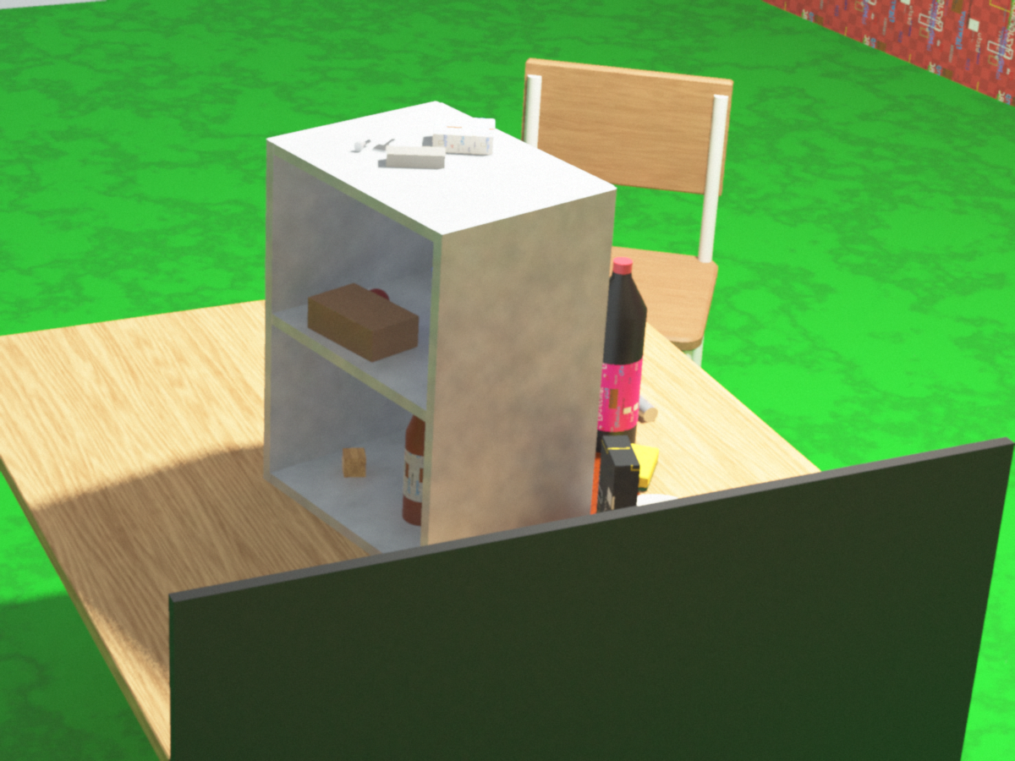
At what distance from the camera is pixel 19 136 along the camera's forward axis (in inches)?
258.57

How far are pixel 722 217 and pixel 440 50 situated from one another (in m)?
1.510

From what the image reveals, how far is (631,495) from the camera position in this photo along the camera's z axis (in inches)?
129.46

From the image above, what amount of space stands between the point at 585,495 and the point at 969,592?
563 mm

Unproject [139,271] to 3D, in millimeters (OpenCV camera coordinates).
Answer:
(-908, -268, 5788)

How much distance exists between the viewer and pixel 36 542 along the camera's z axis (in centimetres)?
460.5

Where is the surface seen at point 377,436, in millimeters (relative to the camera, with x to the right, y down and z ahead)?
(-201, 87, 3641)

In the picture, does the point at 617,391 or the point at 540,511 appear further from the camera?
the point at 617,391

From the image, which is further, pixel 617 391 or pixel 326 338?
pixel 617 391

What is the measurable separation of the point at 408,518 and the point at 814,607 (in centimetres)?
61.5

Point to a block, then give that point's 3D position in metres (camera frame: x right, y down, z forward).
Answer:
(353, 462), at (-0.230, 0.123, 3.515)

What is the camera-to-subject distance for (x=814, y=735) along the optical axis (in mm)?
3287

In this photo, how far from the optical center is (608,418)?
11.965ft

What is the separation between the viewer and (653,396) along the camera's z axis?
3863 mm

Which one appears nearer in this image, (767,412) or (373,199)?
(373,199)

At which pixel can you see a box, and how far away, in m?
(363, 322), 3.282 m

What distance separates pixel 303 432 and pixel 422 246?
0.334 meters

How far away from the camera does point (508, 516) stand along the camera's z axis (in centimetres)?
331.9

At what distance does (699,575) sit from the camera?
3.065m
